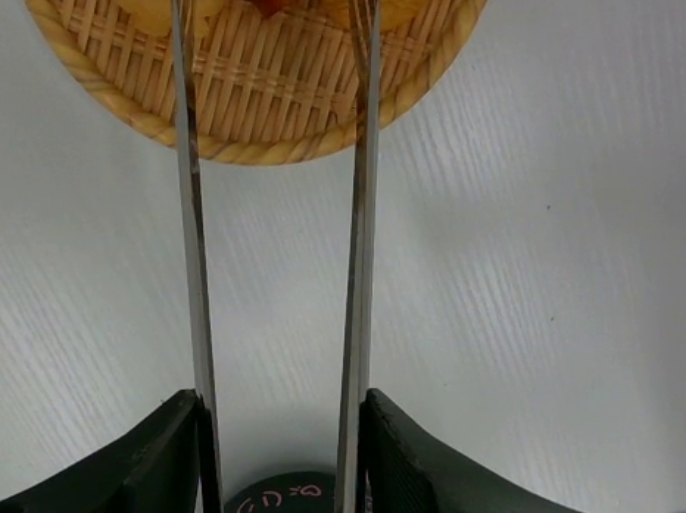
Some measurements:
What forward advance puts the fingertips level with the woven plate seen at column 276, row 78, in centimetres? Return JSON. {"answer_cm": 13.8}
